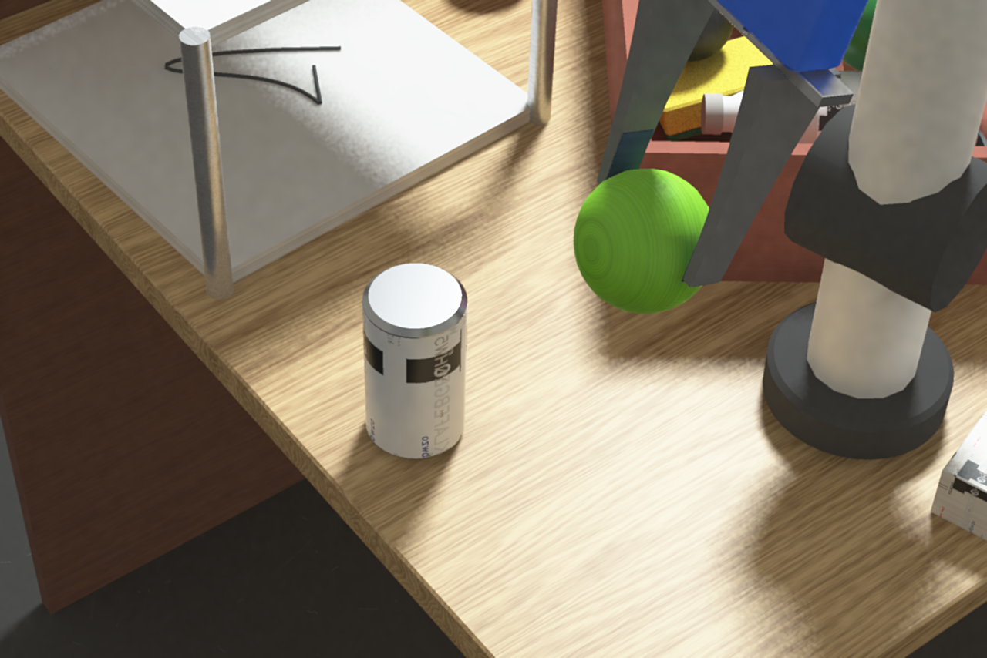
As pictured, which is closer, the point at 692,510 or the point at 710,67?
the point at 692,510

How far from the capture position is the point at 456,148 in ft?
4.966

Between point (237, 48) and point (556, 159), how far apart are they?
0.909 ft

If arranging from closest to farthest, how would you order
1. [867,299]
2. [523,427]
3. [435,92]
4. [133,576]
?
[867,299] → [523,427] → [435,92] → [133,576]

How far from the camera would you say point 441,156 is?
1.507 meters

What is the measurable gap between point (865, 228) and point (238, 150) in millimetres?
518

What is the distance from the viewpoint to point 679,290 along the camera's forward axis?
91.6cm

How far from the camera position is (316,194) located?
1471mm

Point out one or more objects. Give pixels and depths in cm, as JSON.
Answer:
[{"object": "can", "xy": [415, 360], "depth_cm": 124.0}]

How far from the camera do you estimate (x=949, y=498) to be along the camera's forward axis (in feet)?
4.177

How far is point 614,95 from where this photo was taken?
1533 mm

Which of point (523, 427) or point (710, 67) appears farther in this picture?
point (710, 67)

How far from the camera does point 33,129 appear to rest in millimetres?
1538

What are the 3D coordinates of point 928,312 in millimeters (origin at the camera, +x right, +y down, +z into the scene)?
(279, -11, 1282)

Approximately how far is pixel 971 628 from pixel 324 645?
0.698 meters

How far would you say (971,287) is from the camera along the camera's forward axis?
1.441m

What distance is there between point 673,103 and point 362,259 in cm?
26.8

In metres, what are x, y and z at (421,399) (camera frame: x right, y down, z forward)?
(-0.046, 0.045, 1.266)
